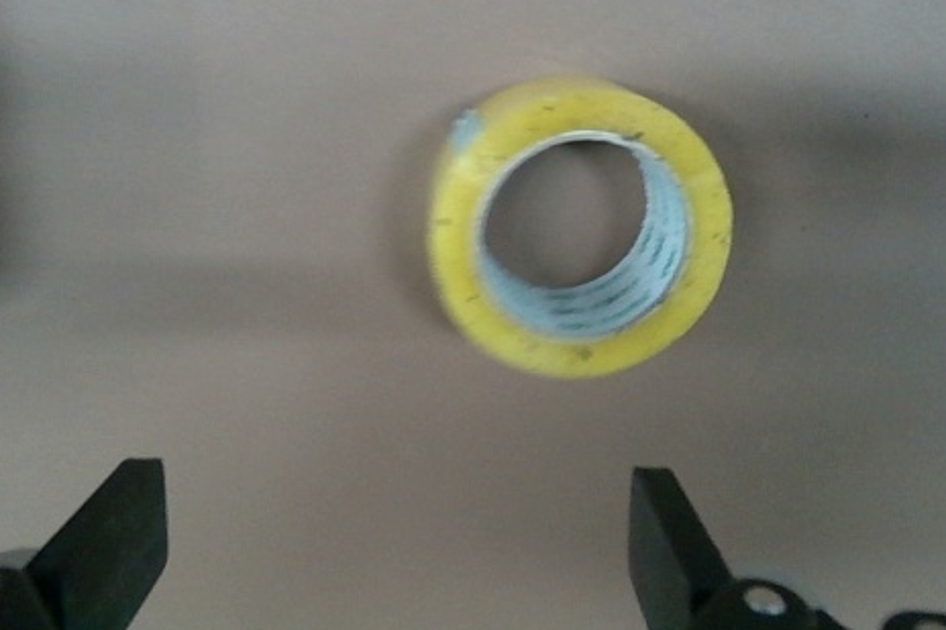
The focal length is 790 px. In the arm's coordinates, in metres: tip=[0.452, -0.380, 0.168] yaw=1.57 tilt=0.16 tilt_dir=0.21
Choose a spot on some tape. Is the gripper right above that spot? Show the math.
Tape: pixel (582, 225)
Spot straight below the gripper: (409, 257)
Error right in the image ≈ 0.073 m
Error up in the image ≈ 0.012 m
Image right, in the arm's axes = (cos(yaw), sin(yaw)) = (cos(1.57), sin(1.57)) = (0.001, 1.000)
Image up, in the arm's axes = (-sin(yaw), cos(yaw)) = (-1.000, 0.001)
Move = error right × image right + error up × image up = 0.073 × (0.001, 1.000) + 0.012 × (-1.000, 0.001) = (-0.012, 0.073) m
New position = tip + move = (0.452, -0.380) + (-0.012, 0.073) = (0.440, -0.307) m
Length of the move = √((-0.012)² + 0.073²) = 0.074 m
Lined up (within 0.02 m)? 0.074 ≥ 0.02, so no
